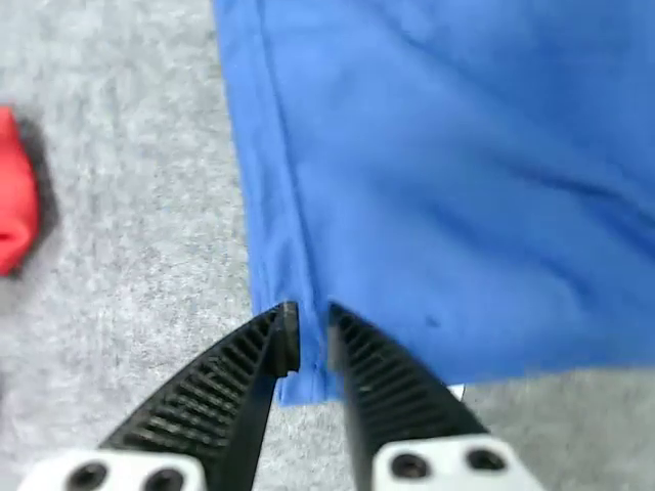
Based on this photo, what's the distance between the point at (261, 472) and the blue shirt at (461, 185), in m? A rough figure will do. Answer in JSON. Answer: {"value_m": 0.15}
the camera and the point at (340, 170) more than 0.07 m apart? Answer in JSON. Answer: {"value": true}
How far are the point at (389, 138) and the point at (340, 170) from each other, in m? A rough figure will do. Answer in JSON. Answer: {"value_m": 0.02}
